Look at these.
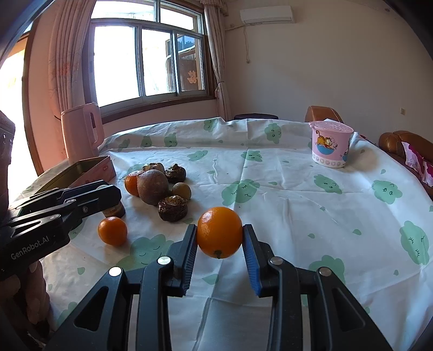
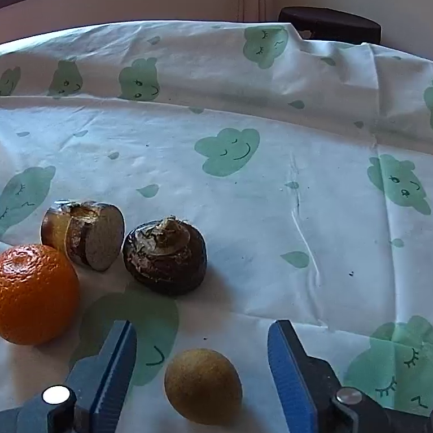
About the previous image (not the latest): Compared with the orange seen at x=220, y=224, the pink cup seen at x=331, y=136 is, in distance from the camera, farther.
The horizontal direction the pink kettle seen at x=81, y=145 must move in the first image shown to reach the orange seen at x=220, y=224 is right.
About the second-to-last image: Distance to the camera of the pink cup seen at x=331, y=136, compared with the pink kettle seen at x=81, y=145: closer.
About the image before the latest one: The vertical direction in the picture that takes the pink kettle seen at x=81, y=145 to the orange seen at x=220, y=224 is down.
